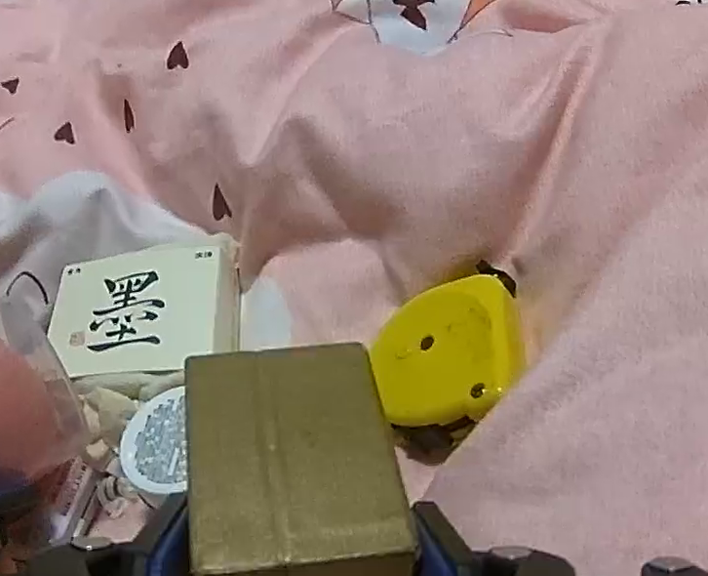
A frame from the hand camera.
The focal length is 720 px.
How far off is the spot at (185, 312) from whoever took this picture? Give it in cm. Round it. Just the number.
25
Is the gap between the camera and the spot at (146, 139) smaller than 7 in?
no
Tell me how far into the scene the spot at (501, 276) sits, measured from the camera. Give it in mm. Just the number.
227
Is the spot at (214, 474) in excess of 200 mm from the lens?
no
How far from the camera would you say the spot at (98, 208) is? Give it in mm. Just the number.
286
